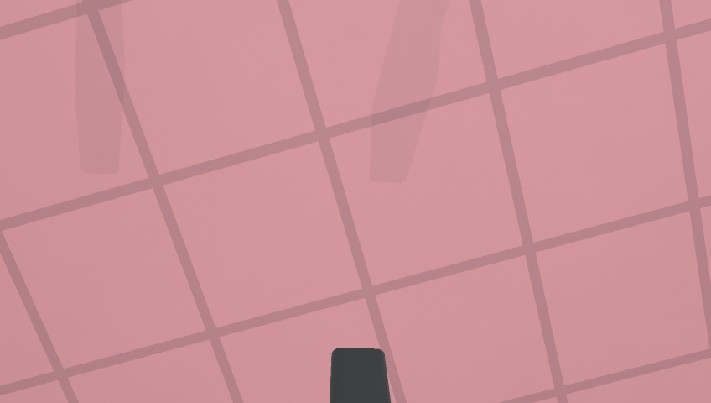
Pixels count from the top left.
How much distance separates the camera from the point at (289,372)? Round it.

7 inches.

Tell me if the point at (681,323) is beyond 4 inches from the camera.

Yes.

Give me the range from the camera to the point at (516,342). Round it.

7 inches.

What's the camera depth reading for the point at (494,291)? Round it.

7 inches.

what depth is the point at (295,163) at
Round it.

6 inches.

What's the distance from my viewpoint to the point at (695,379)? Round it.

7 inches.

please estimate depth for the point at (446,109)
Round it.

6 inches.

